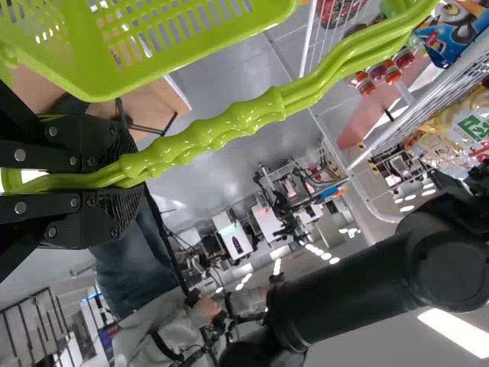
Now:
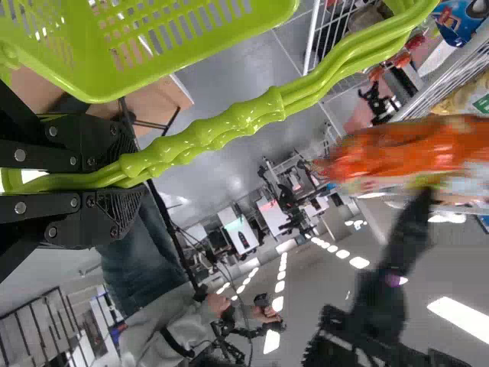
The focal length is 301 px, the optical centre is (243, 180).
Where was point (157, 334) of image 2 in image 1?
[149, 337]
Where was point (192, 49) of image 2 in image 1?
moved
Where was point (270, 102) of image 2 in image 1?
moved
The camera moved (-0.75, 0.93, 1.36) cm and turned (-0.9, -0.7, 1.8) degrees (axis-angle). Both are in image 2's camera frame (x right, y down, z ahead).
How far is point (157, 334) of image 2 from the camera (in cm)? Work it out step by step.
In image 1: (149, 337)
Lens distortion: small
Without the rotation = (149, 337) rotated by (0.9, 0.7, -1.8) degrees = (159, 333)
Shift in x = 159 − 157 = 2 px, too small to triangulate
Depth by eye ≈ 109.1 cm
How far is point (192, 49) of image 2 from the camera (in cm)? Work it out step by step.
In image 1: it moved, so can't triangulate
Depth by eye ≈ 31.9 cm
